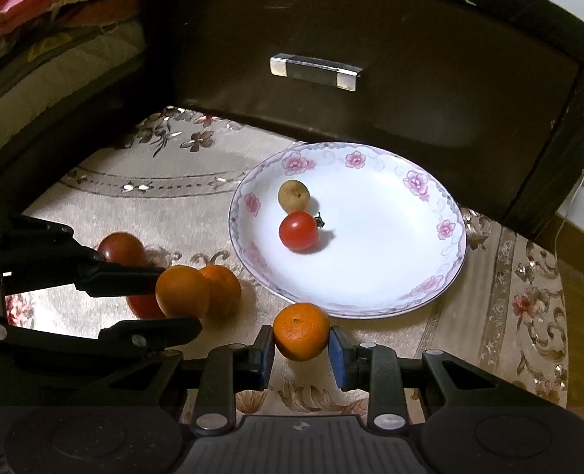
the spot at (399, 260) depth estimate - 220 mm
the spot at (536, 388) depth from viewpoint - 147 mm
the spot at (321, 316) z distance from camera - 140 mm
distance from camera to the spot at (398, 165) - 265 mm
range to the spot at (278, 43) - 262 mm
